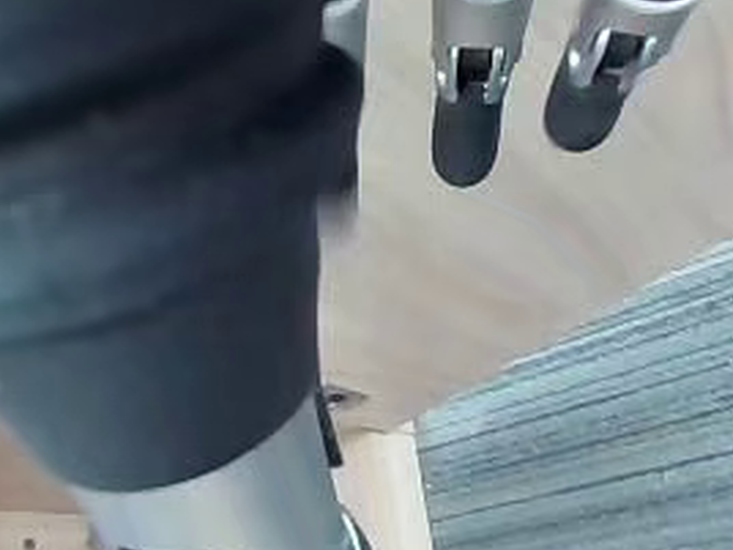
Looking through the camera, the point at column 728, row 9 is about 370 millimetres away.
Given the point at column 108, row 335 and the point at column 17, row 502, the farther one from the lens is the point at column 17, row 502.
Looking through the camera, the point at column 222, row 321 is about 81 millimetres away.
